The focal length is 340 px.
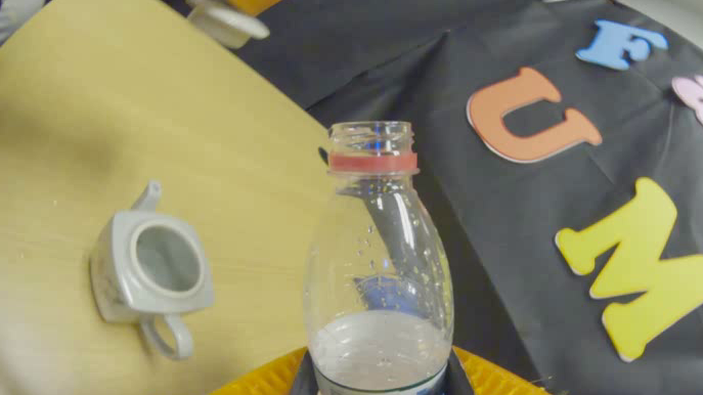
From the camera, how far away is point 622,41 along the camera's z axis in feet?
2.558

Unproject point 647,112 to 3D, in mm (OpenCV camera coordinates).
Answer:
(860, -305, 645)

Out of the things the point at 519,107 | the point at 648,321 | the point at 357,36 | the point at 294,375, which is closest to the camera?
the point at 294,375

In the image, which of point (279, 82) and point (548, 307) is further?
point (279, 82)

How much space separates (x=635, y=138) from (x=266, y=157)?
0.926 metres

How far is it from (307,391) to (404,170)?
0.104 m

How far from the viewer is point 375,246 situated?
0.352ft

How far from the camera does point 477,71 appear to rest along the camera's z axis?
0.934m

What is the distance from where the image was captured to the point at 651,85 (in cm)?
66.3

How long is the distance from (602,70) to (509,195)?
25.92 inches

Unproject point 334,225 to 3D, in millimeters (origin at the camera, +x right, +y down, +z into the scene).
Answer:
(-6, 11, 113)

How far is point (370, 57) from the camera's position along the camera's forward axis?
3.384ft

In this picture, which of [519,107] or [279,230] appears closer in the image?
[279,230]

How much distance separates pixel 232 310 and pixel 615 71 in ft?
4.068

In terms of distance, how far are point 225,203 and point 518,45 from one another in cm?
110.0

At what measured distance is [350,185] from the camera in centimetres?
11.4

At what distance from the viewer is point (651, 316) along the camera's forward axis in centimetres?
42.0

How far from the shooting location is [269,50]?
1.013 m

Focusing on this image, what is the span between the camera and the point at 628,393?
35.9 centimetres

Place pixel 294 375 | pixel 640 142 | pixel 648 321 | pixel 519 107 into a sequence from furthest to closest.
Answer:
pixel 519 107, pixel 640 142, pixel 648 321, pixel 294 375

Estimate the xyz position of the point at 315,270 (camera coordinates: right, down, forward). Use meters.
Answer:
(-0.013, 0.029, 0.114)

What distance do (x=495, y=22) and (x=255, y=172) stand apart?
3.568 feet

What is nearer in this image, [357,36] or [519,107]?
[519,107]
